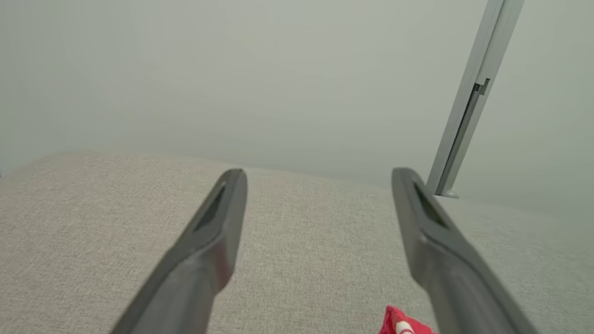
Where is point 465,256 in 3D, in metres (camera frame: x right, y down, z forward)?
(0.033, 0.018, 0.070)

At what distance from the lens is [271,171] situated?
0.506 m

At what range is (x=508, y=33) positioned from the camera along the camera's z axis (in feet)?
2.155

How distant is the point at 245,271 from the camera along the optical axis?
12.05 inches

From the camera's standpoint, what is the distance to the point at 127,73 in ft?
2.340

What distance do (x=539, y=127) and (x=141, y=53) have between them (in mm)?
815

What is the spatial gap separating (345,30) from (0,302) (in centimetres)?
60.5

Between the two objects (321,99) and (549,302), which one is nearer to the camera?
(549,302)

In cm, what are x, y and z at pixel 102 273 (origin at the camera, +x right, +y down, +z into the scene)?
(-14.6, 8.0, 29.0)

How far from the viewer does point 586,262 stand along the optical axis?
380mm

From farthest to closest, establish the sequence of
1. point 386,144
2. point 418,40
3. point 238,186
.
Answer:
point 386,144 → point 418,40 → point 238,186

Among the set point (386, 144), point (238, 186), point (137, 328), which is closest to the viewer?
point (137, 328)

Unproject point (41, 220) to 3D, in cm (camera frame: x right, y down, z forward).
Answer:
(-22.8, 4.7, 34.4)

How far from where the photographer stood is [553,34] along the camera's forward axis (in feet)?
2.137

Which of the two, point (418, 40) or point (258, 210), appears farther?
point (418, 40)

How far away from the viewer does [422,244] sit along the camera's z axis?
0.076 m

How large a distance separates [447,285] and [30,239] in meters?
0.355

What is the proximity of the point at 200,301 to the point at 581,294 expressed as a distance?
1.307ft

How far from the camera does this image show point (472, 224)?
16.74 inches

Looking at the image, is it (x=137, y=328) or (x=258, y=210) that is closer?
(x=137, y=328)

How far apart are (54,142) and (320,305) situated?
732 millimetres

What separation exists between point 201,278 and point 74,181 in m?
0.405

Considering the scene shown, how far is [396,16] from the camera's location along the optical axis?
64.8 cm
